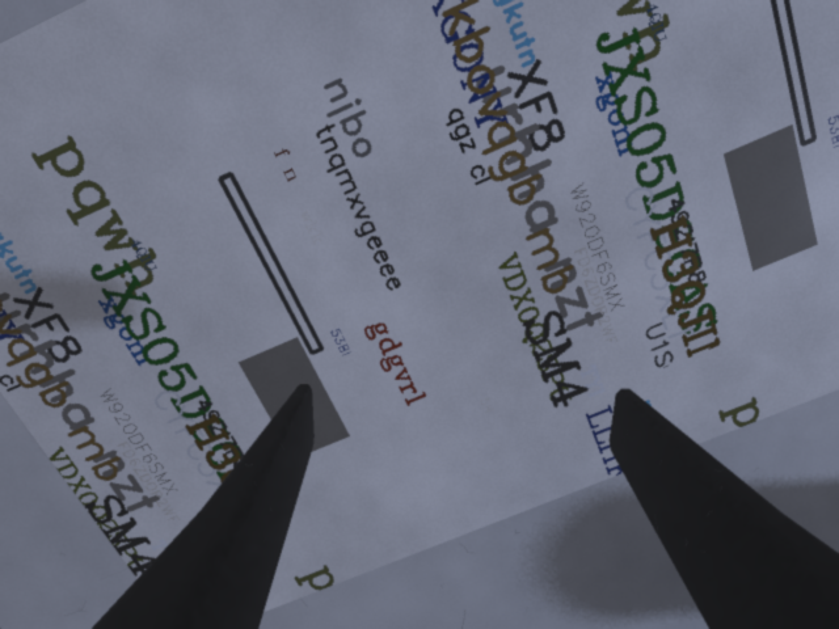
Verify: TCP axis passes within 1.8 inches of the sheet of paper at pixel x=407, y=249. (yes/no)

Yes

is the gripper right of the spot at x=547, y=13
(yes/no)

No

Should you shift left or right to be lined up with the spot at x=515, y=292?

right

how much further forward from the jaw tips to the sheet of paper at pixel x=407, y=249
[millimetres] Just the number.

79

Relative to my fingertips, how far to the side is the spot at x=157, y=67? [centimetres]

8.4 to the left

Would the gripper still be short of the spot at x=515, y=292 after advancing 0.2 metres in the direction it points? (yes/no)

No

